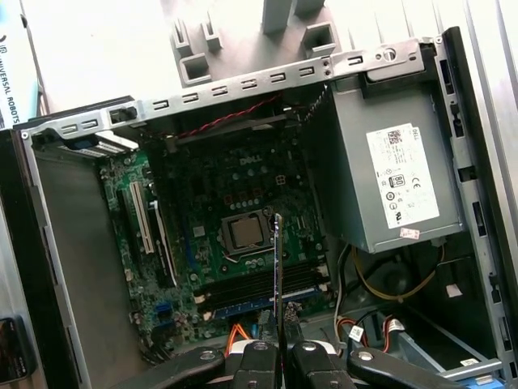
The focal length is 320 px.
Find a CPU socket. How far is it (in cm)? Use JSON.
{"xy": [245, 231], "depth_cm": 38.6}
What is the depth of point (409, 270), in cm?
40.5
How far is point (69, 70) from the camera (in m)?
0.397
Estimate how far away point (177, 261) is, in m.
0.329
